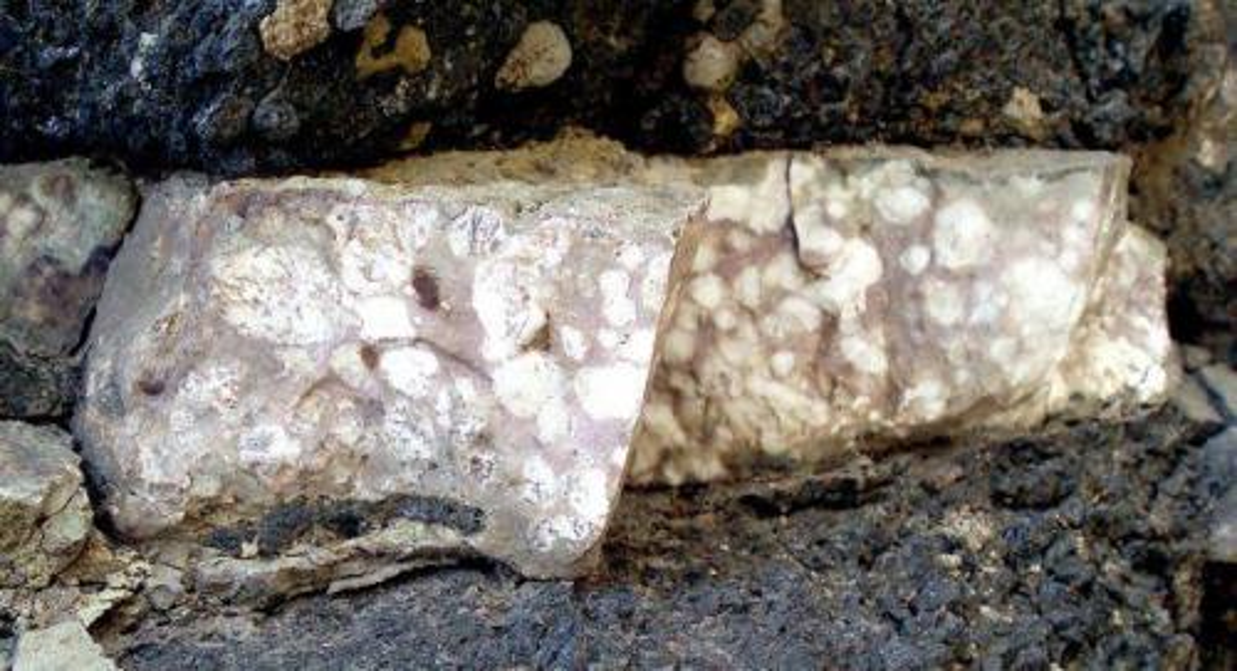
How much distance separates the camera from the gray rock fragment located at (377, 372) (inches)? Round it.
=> 23
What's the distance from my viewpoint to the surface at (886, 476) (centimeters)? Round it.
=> 63
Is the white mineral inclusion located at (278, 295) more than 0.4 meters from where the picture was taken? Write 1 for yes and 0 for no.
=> 1
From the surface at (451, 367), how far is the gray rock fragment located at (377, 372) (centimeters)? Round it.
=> 2
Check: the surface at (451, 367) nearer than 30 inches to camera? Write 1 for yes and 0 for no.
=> 1
